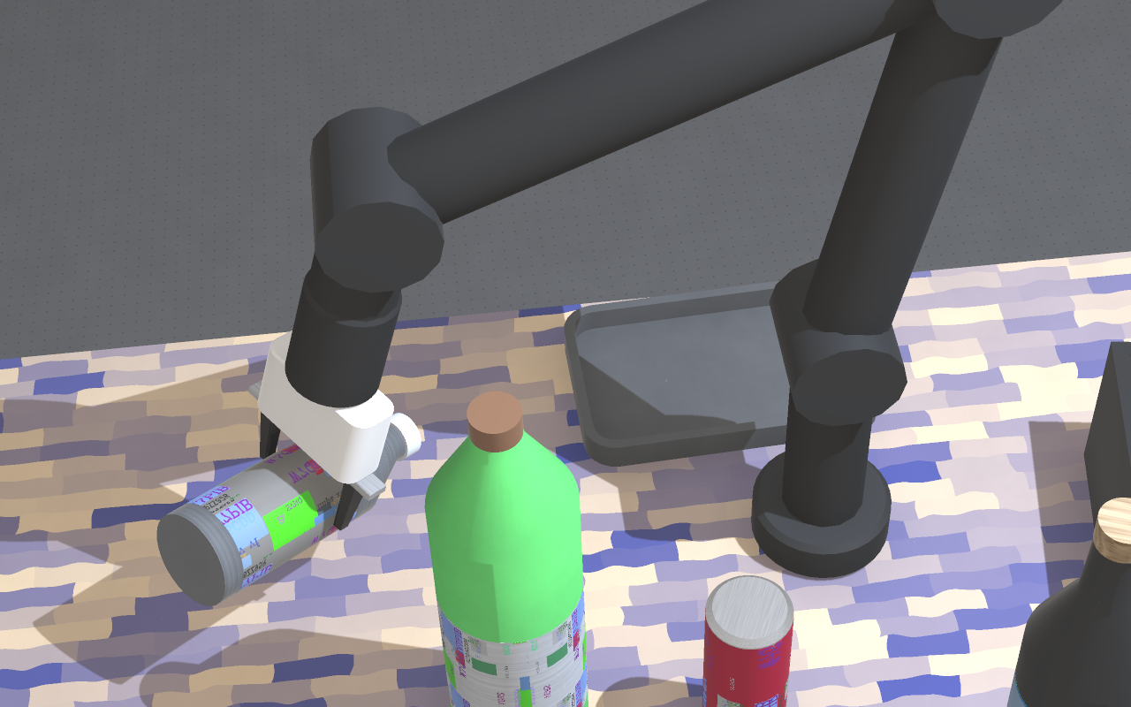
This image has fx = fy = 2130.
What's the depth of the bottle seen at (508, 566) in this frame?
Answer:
118 centimetres
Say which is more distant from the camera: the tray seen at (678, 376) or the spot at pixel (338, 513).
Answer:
the tray seen at (678, 376)
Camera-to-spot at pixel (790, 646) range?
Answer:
129 centimetres
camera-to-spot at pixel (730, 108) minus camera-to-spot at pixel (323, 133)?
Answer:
146 centimetres
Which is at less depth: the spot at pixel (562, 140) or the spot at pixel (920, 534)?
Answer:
the spot at pixel (562, 140)
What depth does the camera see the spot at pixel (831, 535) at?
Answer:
143 centimetres
